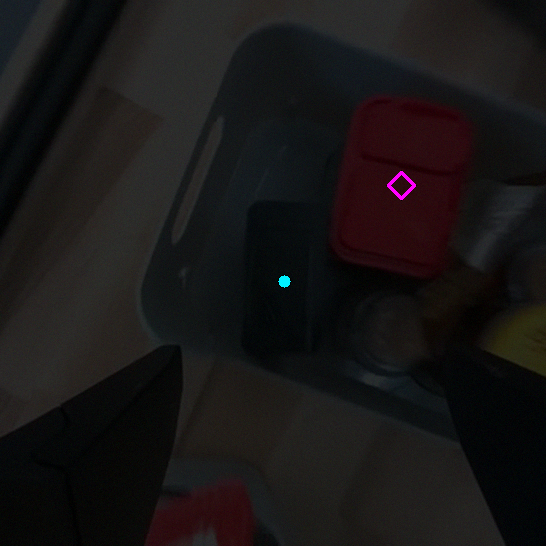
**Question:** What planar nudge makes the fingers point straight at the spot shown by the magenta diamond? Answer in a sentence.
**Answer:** The lateral and vertical move bringing the gripper in line with the spot shown by the magenta diamond is 1.5in right and 1.0in up.

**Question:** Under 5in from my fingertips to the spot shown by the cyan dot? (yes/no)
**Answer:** Yes

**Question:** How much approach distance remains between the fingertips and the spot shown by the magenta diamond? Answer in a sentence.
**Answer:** The forward distance from the fingertips along the gripper's pointing direction to the spot shown by the magenta diamond is 3.4in.

